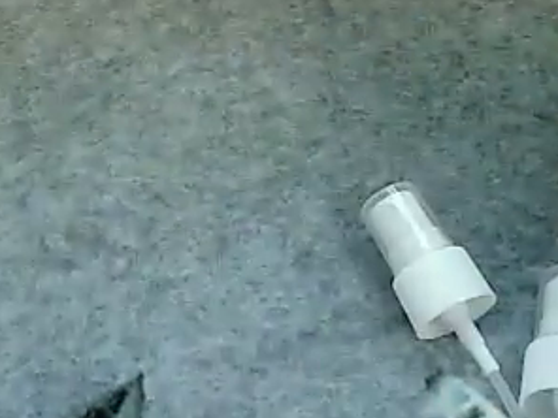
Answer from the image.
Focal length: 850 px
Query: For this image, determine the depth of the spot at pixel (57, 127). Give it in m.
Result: 0.291 metres
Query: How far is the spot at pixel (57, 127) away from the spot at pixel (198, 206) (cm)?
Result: 6.2 centimetres
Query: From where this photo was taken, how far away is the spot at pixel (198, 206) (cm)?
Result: 27.0 centimetres
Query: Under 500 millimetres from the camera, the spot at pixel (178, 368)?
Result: yes
